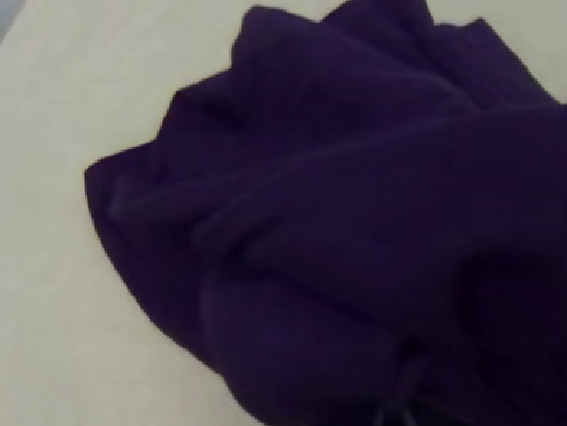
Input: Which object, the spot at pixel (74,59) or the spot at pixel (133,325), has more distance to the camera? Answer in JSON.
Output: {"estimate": "spot at pixel (74,59)"}
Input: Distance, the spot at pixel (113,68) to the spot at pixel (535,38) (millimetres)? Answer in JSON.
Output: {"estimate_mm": 312}
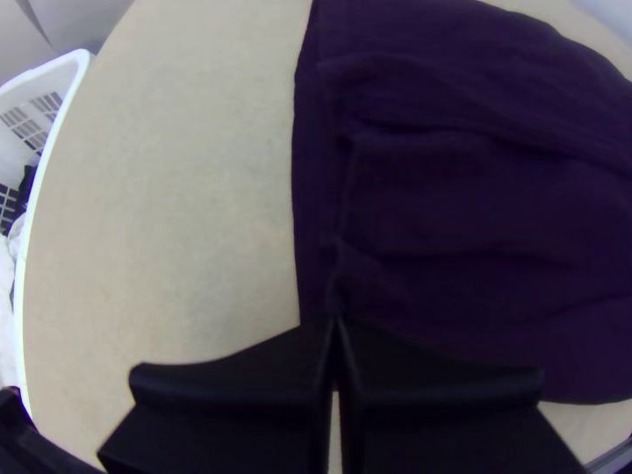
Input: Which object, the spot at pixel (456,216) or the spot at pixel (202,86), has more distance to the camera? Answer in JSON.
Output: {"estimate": "spot at pixel (202,86)"}
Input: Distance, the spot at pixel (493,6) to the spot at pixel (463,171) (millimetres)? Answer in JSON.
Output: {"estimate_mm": 186}
